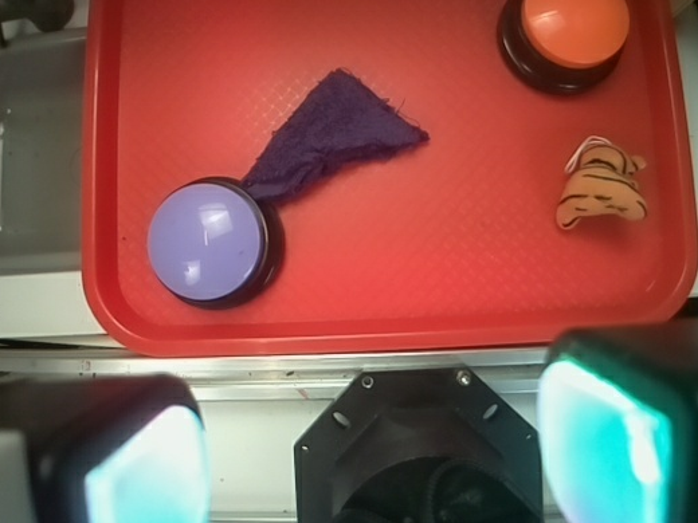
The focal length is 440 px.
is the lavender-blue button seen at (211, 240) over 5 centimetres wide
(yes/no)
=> yes
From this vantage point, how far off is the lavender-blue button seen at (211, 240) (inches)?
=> It's about 10.5 inches away.
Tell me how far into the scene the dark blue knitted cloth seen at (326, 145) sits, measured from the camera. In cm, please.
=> The camera is 28.1 centimetres from the dark blue knitted cloth seen at (326, 145).
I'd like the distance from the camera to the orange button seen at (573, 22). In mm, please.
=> Close to 272 millimetres.
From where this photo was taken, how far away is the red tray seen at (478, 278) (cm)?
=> It's 29.8 centimetres away.
